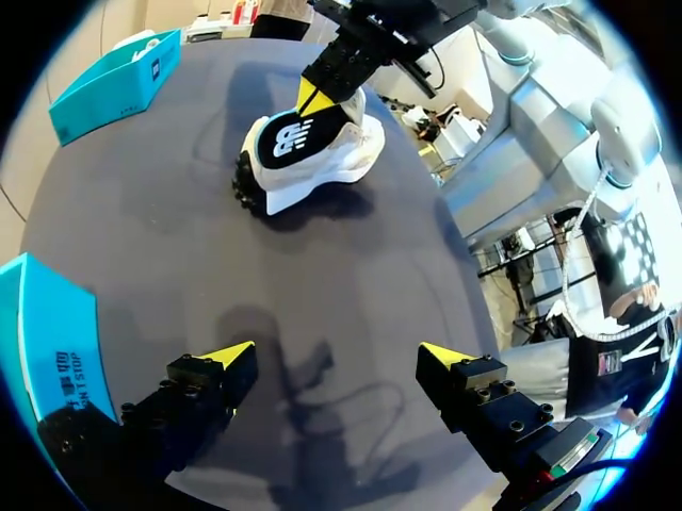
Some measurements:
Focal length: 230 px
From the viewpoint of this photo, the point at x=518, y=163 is 45.7 centimeters away.
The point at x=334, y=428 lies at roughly 21.4 centimeters from the camera.
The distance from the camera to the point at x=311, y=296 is 26.9 centimeters.
